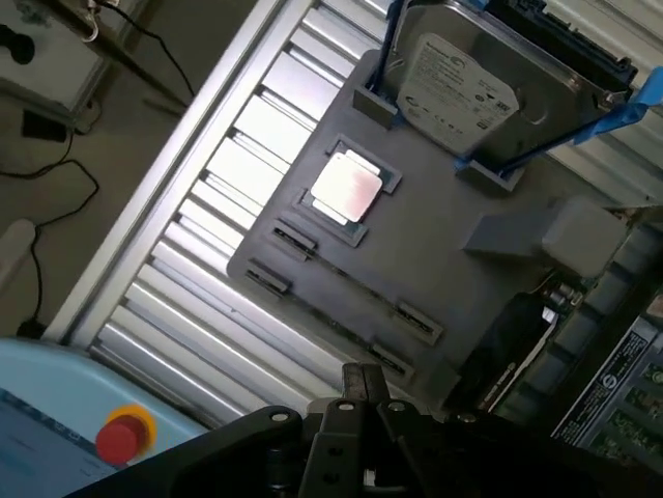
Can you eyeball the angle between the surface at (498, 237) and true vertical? approx. 2°
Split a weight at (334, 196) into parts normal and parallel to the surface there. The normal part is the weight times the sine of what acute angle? approx. 90°
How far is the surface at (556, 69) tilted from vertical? approx. 32°
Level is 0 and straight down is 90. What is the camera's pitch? approx. 88°
